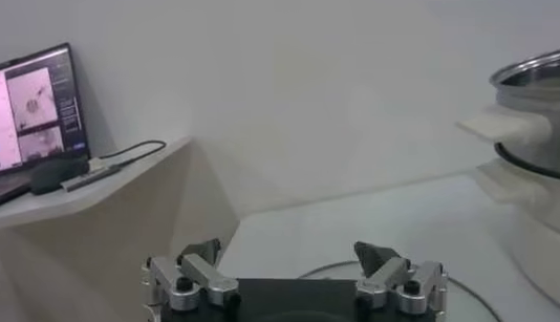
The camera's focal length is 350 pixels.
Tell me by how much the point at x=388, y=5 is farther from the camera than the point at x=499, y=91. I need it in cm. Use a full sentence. The additional distance from the camera to the point at x=388, y=5, beyond the point at x=499, y=91, is 27.7 cm.
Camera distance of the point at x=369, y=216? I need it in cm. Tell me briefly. The depth of the point at x=369, y=216 is 61.0 cm.
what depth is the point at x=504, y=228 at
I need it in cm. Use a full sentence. The z-distance from the camera to the point at x=504, y=228 is 47.6 cm.
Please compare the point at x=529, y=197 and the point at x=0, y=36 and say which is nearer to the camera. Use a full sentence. When the point at x=529, y=197 and the point at x=0, y=36 are compared by distance to the camera, the closer is the point at x=529, y=197.
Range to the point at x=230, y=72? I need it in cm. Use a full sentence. The camera sees the point at x=230, y=72 at a depth of 70.8 cm.
